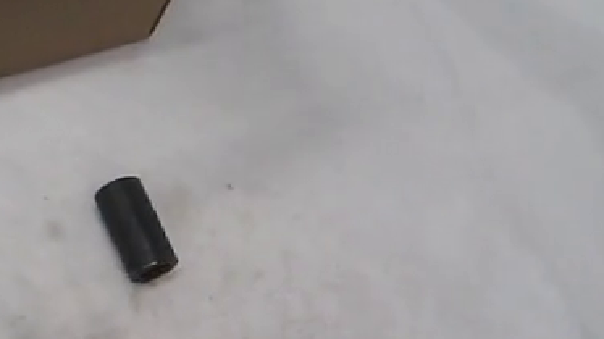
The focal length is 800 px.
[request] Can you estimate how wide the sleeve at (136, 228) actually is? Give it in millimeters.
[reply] about 18 millimeters
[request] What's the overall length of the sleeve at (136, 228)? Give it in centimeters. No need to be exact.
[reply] about 4 centimeters
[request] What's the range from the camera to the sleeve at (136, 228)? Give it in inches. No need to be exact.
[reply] about 11 inches
